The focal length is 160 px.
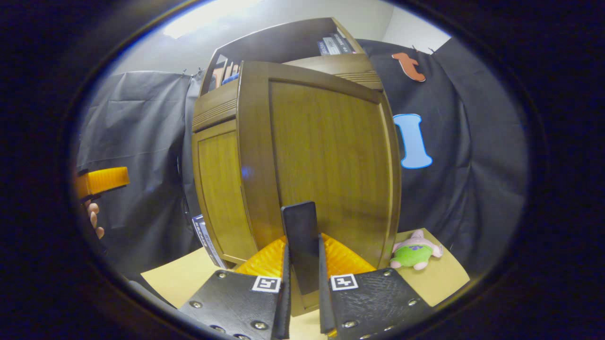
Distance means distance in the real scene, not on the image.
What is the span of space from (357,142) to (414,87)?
77.3cm

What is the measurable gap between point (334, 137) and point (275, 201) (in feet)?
0.38

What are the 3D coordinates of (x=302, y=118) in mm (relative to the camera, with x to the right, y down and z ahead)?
(-1, -73, 167)

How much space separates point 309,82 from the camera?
0.541 ft

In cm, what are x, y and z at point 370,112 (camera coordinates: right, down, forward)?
(11.6, -11.9, 22.4)

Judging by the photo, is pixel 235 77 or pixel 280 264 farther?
pixel 235 77

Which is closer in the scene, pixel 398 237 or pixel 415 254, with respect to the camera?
pixel 415 254

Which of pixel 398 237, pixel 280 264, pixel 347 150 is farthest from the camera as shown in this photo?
pixel 398 237

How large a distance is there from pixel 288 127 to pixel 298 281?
0.611 feet

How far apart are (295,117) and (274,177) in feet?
0.27

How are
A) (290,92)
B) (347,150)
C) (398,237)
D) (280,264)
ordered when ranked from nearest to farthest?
1. (280,264)
2. (290,92)
3. (347,150)
4. (398,237)

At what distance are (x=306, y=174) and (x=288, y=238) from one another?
8.2 cm

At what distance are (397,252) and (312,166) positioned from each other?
50.2 centimetres

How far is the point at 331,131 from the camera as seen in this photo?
0.607 feet

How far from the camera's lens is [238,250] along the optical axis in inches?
14.89

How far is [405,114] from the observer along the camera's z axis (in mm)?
558

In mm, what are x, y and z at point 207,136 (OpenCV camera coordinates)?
(-259, -115, 340)

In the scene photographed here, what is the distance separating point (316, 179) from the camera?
176mm

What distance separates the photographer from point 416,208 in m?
0.59

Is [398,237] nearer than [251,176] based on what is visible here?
No

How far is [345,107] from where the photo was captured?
7.71 inches

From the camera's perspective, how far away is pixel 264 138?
146 millimetres

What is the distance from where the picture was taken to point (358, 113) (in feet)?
0.68
